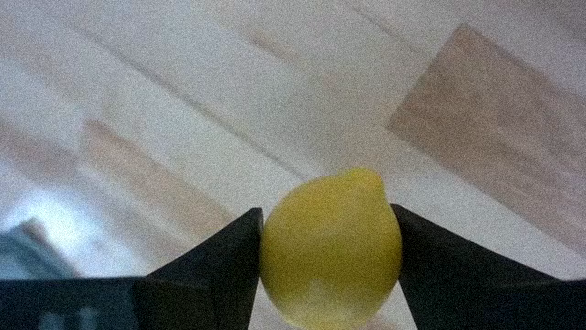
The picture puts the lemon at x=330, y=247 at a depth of 79 mm.
